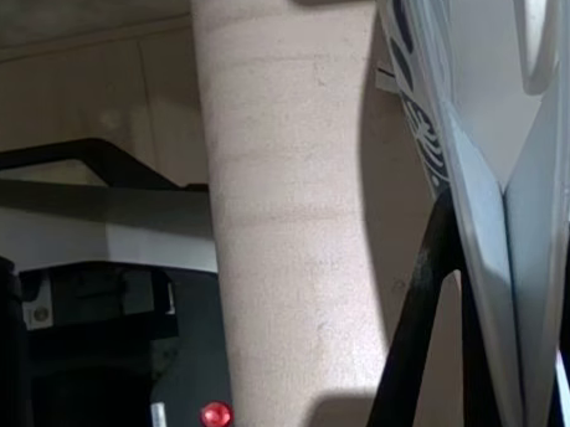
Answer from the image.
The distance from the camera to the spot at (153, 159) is 1.087 m.
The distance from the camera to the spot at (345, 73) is 0.259 m.
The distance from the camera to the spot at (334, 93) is 0.258 m.
